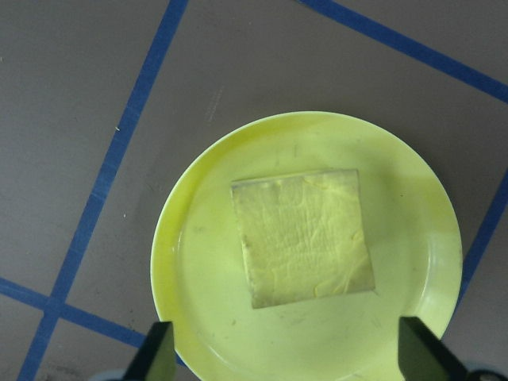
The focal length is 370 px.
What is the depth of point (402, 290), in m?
0.24
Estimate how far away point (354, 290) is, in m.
0.23
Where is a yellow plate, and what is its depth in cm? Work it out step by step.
Location: (336, 337)
Endpoints: (152, 246), (460, 246)
Size in pixels = 460 - 152 = 308 px
True size ~ 18.6 cm
Depth = focal length * true size / size in pixels = 370 * 18.6 / 308 = 22.3 cm
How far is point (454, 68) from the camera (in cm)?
23.0
